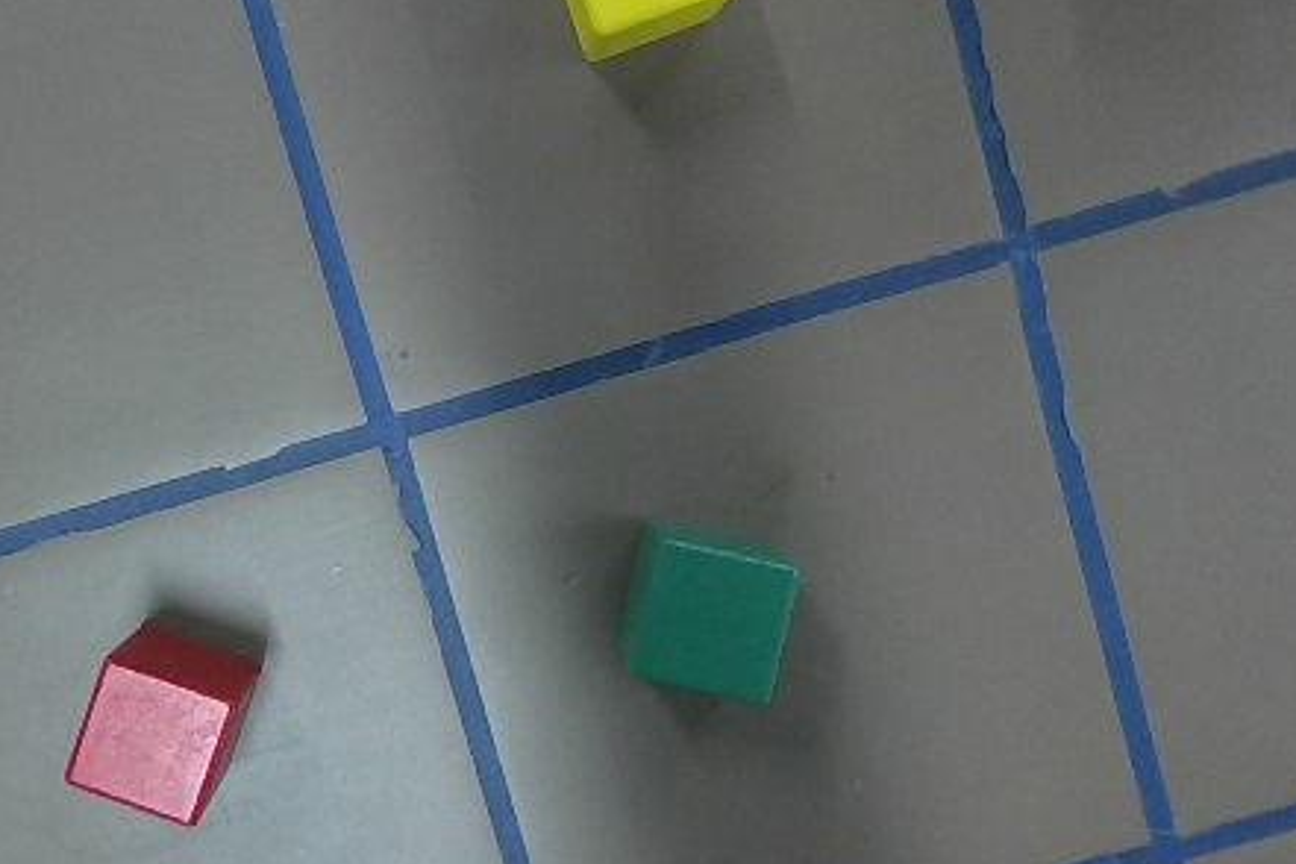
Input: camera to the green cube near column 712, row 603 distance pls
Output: 45.7 centimetres
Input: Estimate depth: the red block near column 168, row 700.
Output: 46.6 centimetres
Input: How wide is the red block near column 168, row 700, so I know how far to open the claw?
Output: 5.1 centimetres
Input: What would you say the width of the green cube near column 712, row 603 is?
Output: 5.3 centimetres
